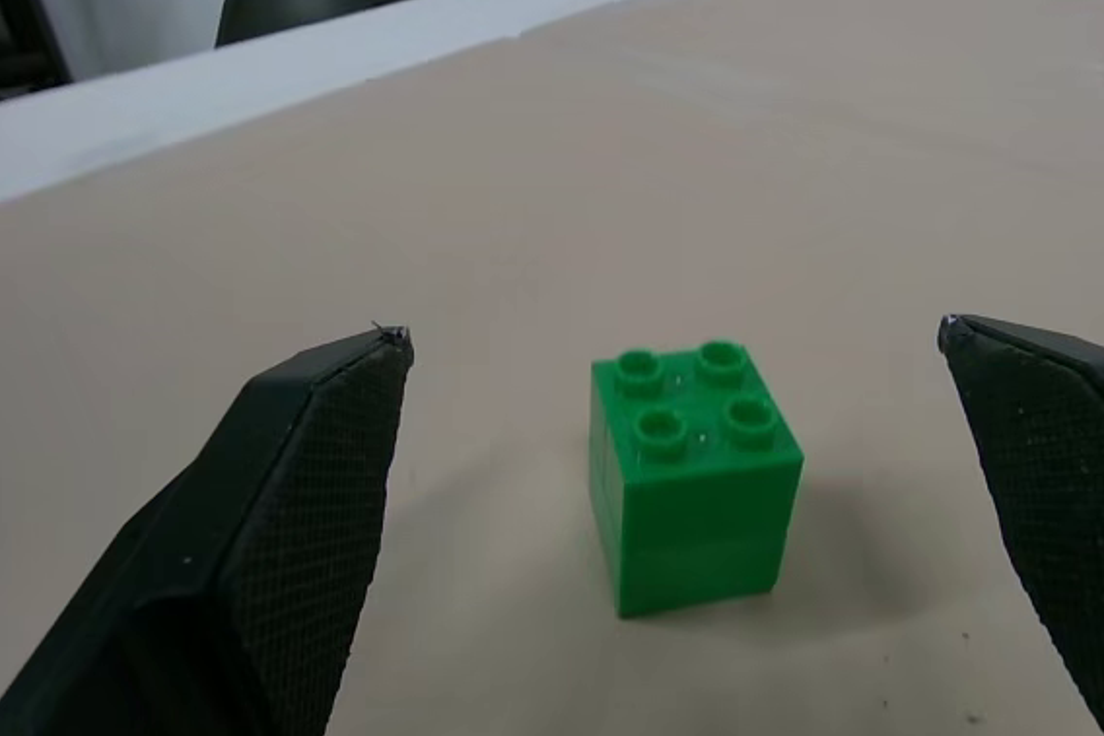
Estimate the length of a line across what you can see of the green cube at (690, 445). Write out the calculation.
Actual span ≈ 4.9 cm
Endpoints: (673, 352), (719, 598)
Span in the image = sqrt((719 - 673)^2 + (598 - 352)^2) = 250 px
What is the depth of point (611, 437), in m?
0.14
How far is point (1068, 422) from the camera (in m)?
0.08
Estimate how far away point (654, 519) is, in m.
0.13
